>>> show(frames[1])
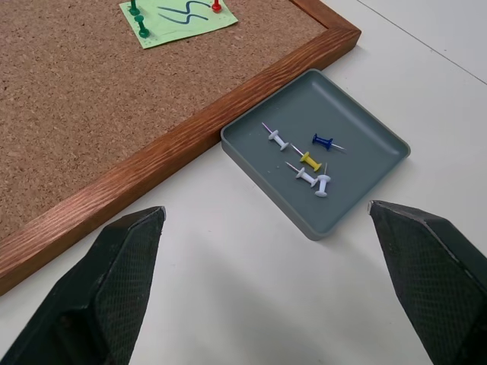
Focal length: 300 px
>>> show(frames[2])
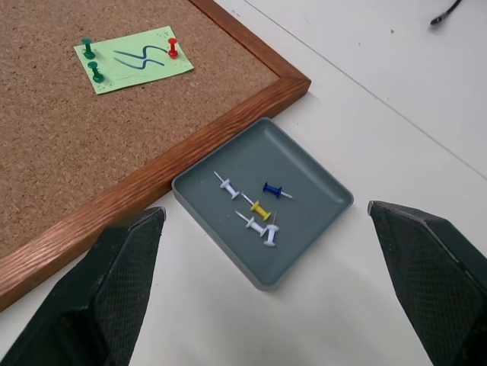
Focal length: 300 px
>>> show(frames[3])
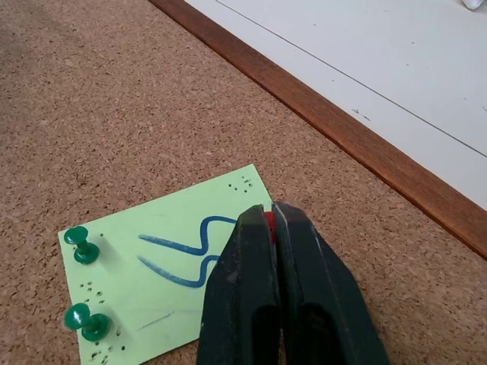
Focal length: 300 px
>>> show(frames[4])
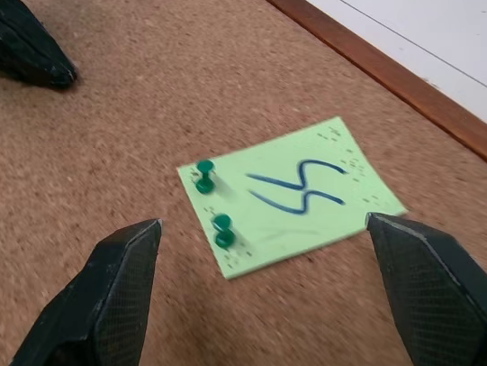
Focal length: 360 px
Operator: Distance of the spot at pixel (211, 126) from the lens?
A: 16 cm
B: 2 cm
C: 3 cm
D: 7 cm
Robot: A
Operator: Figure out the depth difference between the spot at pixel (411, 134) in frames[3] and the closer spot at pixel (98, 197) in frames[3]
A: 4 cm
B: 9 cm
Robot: A
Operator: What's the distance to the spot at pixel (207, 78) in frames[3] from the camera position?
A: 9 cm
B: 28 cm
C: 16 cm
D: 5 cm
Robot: C
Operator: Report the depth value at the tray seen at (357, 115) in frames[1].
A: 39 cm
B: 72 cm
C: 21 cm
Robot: C
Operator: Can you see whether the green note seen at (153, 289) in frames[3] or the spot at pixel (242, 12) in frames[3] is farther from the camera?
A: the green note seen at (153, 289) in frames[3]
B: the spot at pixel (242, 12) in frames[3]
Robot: B
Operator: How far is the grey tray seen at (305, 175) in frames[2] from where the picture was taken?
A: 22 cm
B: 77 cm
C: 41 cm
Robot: A
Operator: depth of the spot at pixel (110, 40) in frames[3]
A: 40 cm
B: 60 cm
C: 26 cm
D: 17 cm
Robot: D
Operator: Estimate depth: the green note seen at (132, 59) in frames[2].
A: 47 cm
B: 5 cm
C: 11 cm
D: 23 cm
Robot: D
